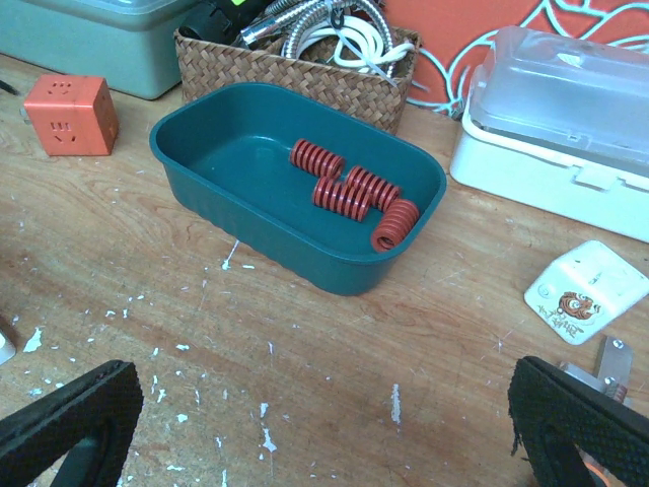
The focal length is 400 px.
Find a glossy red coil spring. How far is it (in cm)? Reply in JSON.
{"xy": [318, 161], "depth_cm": 39.9}
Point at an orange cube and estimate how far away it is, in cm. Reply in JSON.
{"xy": [71, 111], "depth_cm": 36.1}
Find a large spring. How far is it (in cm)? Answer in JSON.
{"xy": [337, 197], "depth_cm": 36.7}
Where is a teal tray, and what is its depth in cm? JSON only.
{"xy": [221, 147], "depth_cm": 42.0}
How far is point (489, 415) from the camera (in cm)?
27.3
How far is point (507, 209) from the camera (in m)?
0.426
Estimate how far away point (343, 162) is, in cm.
40.6
